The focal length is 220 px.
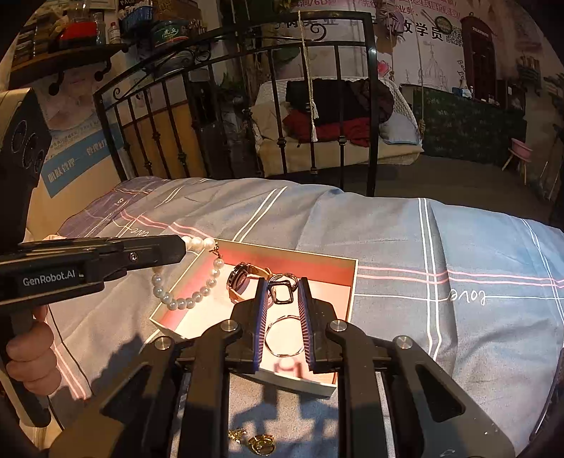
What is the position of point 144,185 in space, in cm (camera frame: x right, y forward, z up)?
(-48.6, 65.4, 15.5)

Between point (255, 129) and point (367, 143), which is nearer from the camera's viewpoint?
point (367, 143)

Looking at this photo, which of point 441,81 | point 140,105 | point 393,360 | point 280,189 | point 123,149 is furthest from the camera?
point 441,81

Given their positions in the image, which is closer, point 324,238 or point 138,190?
point 324,238

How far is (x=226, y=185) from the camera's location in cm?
49.4

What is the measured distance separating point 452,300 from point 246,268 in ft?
0.884

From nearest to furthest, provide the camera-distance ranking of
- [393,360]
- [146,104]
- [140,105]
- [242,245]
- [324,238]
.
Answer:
[393,360]
[242,245]
[324,238]
[146,104]
[140,105]

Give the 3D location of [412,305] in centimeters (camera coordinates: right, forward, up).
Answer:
(16.0, 22.2, -9.3)

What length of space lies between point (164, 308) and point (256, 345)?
192mm

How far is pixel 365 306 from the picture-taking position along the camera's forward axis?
237mm

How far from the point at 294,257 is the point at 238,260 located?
88 millimetres

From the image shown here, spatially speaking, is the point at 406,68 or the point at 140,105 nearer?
the point at 140,105

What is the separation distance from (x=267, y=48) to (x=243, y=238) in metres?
0.643

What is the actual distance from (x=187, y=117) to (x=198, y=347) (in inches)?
36.14

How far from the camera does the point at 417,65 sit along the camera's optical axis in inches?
60.49

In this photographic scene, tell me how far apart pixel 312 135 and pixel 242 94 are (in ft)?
5.170

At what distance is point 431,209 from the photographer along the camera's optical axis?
13.60 inches

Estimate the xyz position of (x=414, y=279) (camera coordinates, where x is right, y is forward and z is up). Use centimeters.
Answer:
(17.9, 25.0, -6.8)

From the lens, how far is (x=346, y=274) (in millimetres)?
255

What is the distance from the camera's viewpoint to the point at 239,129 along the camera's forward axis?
198.0cm

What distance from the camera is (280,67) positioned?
6.211 feet

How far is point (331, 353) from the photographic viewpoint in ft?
0.224

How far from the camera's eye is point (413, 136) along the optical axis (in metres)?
1.085
